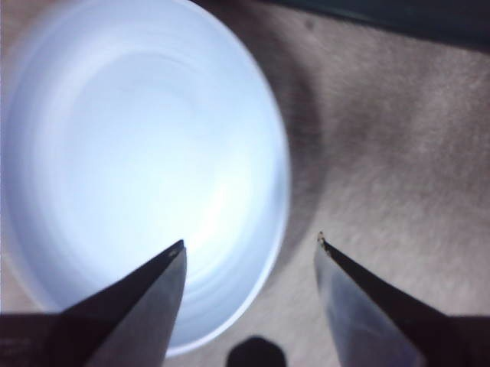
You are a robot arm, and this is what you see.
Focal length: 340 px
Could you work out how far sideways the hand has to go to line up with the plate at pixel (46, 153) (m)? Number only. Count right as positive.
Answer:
-0.14
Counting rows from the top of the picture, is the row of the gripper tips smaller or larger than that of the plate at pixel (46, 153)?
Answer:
larger
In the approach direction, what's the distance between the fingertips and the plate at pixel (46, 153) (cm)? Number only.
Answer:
12
